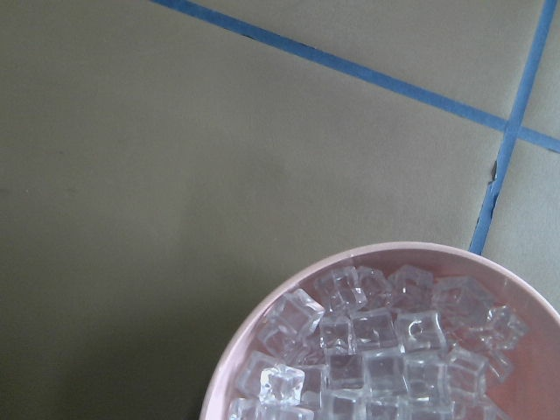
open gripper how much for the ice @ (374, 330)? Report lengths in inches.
0.9 in
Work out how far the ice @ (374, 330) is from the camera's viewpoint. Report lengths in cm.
Roughly 23.7 cm from the viewpoint.
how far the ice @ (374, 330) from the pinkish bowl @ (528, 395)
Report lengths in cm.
Roughly 10.2 cm.
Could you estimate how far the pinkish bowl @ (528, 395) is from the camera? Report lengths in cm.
The camera is 24.1 cm from the pinkish bowl @ (528, 395).
